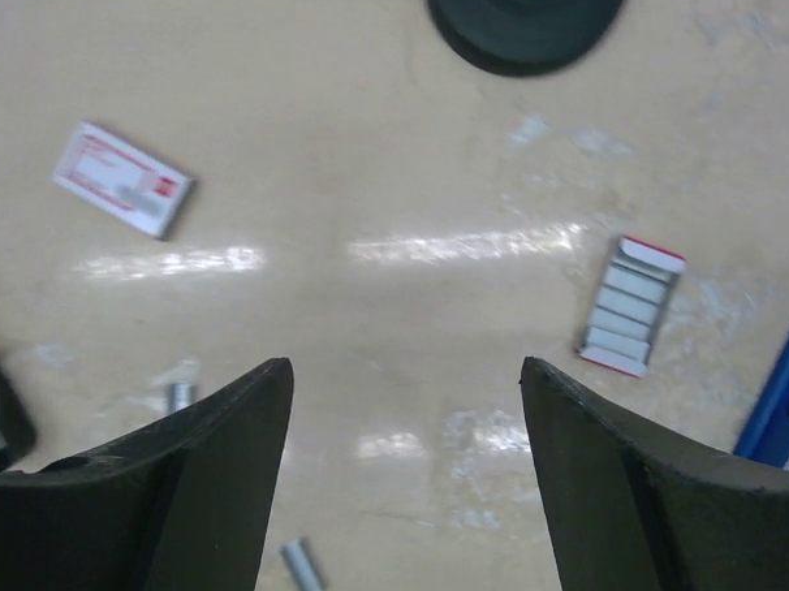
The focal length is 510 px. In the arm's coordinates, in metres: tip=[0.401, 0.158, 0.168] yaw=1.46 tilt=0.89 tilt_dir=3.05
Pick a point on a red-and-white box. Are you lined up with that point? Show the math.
Red-and-white box: pixel (100, 169)
Where the gripper would land if lowered vertically: (414, 343)
Error right in the image: about -0.175 m
Error up in the image: about 0.096 m
Image right, in the arm's axes = (cos(yaw), sin(yaw)) = (cos(1.46), sin(1.46)) = (0.111, 0.994)
Image up, in the arm's axes = (-sin(yaw), cos(yaw)) = (-0.994, 0.111)
Move = error right * image right + error up * image up = -0.175 * (0.111, 0.994) + 0.096 * (-0.994, 0.111) = (-0.115, -0.163) m
Goal = tip + move = (0.401, 0.158) + (-0.115, -0.163) = (0.286, -0.005) m
Length of the move = sqrt((-0.115)^2 + (-0.163)^2) = 0.199 m
Lined up (within 0.02 m)? 0.199 >= 0.02, so no
